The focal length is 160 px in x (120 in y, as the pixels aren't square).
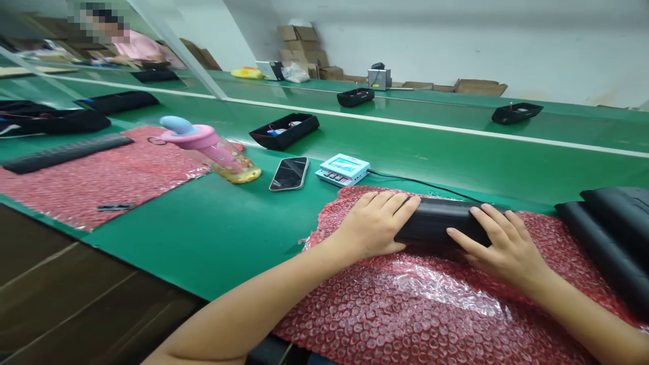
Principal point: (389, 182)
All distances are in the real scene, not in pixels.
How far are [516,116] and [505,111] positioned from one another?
65mm

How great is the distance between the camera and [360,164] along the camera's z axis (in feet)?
1.295

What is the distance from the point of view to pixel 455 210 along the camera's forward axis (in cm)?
23.3

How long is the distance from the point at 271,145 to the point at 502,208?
2.287 feet

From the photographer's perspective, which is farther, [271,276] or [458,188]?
[458,188]

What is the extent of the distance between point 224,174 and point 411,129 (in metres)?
0.591

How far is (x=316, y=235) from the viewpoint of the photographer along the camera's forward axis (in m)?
0.294

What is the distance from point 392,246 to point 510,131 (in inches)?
36.18

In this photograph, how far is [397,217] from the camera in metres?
0.207

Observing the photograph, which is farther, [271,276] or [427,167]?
[427,167]

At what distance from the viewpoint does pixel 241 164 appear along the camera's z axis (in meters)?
0.379

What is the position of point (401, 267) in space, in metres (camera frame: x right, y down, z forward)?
(0.019, 0.184, 0.262)

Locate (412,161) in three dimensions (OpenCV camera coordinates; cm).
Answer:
(7.2, -8.6, 51.1)

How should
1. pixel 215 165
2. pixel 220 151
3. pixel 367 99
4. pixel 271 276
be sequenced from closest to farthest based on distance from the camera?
pixel 271 276 → pixel 220 151 → pixel 215 165 → pixel 367 99

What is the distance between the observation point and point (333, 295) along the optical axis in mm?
233

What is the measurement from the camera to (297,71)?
128.0 centimetres

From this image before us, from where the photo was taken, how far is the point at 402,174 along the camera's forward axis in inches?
17.89

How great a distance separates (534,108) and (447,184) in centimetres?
72.7

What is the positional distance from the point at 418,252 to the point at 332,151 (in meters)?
0.465

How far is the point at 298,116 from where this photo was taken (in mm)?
604

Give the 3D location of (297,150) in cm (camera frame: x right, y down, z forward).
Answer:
(-31.0, -14.3, 54.0)

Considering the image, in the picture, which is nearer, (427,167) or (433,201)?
(433,201)

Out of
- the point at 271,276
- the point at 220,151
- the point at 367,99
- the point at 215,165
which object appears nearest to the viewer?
the point at 271,276
